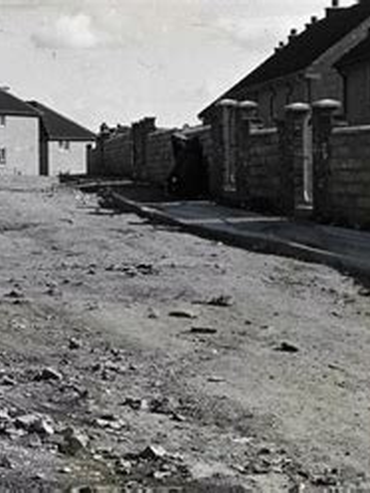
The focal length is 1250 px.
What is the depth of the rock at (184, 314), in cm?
1026.6
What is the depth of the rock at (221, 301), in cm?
1085.9
